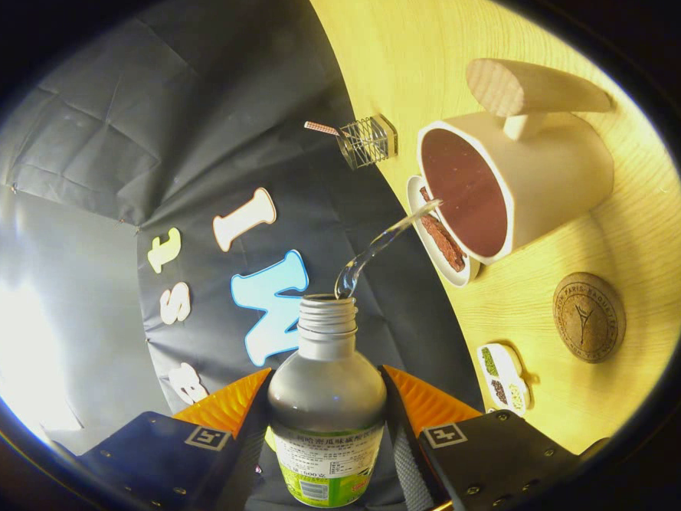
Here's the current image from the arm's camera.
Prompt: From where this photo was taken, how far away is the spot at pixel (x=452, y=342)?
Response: 0.542m.

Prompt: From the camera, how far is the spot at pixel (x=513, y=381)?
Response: 0.234m.

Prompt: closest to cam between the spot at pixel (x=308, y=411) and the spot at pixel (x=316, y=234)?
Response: The spot at pixel (x=308, y=411).

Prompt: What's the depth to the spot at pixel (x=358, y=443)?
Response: 0.086m.

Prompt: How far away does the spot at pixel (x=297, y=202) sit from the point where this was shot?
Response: 0.775m.

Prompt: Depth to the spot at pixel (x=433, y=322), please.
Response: 0.569m.

